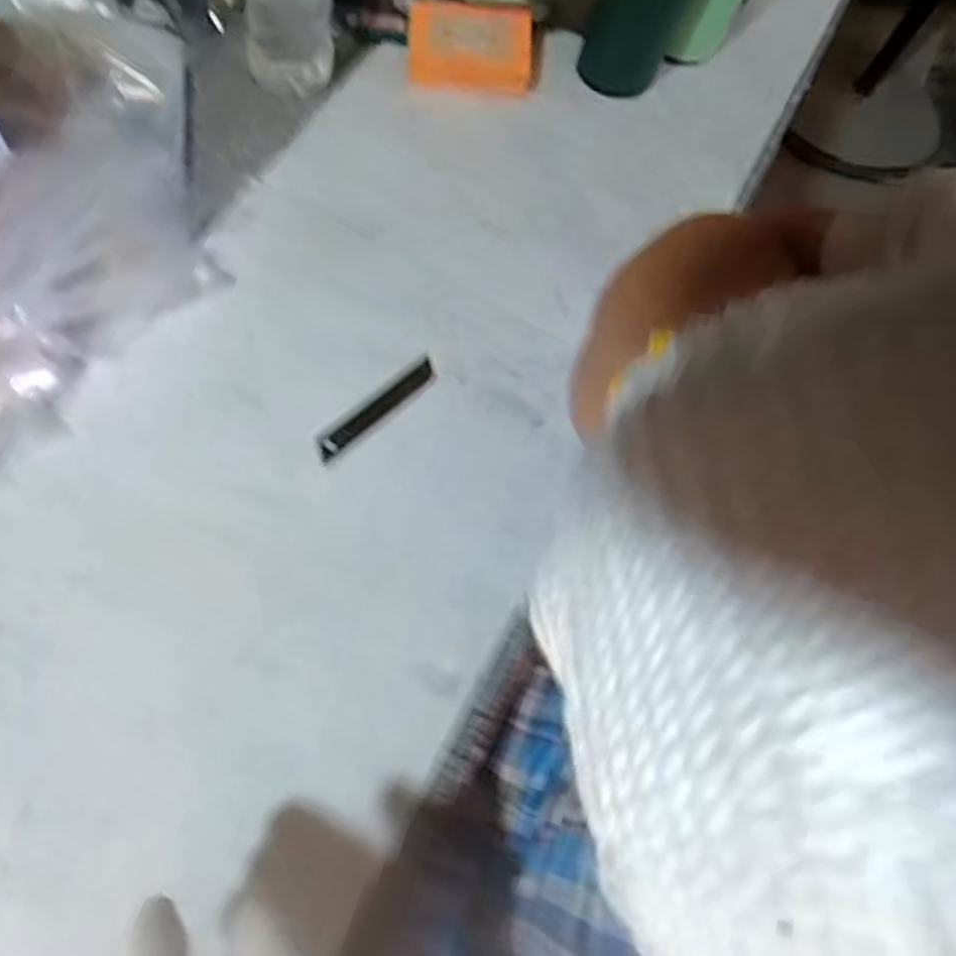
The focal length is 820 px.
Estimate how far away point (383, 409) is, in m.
0.511
